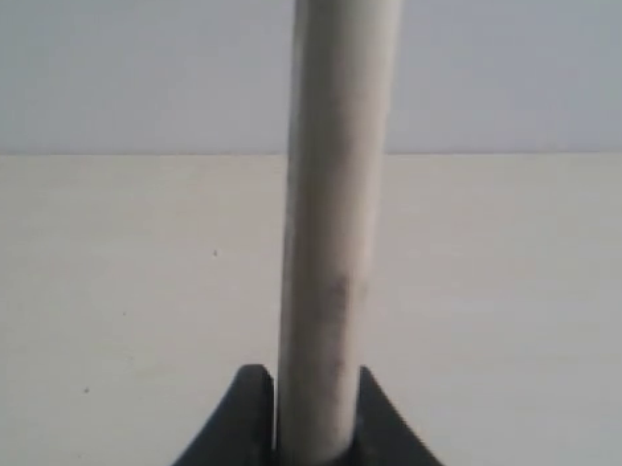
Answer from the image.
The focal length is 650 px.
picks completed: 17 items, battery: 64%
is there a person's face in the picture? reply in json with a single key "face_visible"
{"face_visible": false}

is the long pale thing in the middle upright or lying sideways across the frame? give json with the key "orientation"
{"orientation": "upright"}

Which is more close to camera, point [191, 103] or the point near [342, 179]?
The point near [342, 179] is closer to the camera.

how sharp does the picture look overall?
pretty soft and blurry

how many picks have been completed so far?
17 items have been picked so far.

